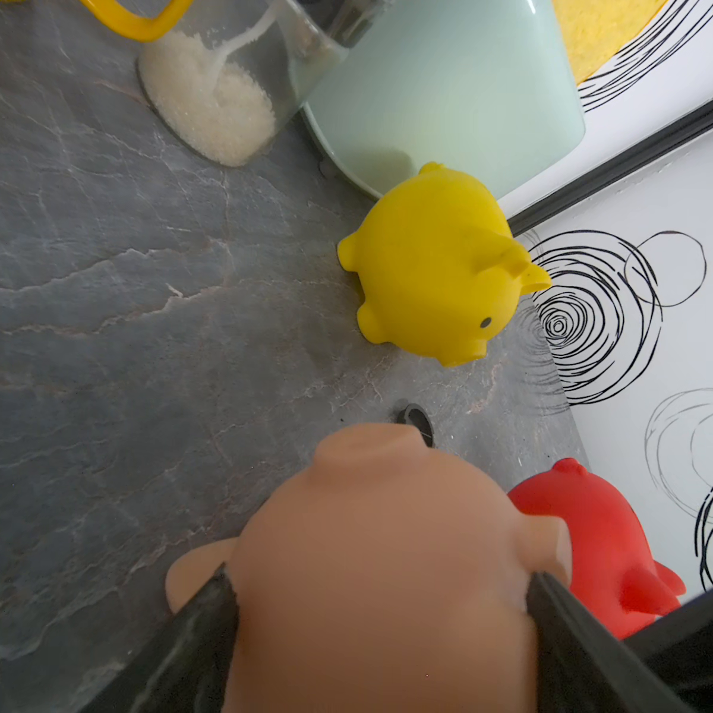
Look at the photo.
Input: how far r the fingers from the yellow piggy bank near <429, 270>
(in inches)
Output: 6.7in.
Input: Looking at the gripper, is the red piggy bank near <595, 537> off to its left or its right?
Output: Right.
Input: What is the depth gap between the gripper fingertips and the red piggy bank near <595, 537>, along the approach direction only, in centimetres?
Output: 12.0cm.
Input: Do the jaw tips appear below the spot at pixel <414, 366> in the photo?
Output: Yes.
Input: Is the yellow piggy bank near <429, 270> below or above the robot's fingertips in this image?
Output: Above.
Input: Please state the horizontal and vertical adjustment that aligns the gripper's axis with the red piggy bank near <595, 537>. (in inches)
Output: Right: 5.5in, down: 4.9in.
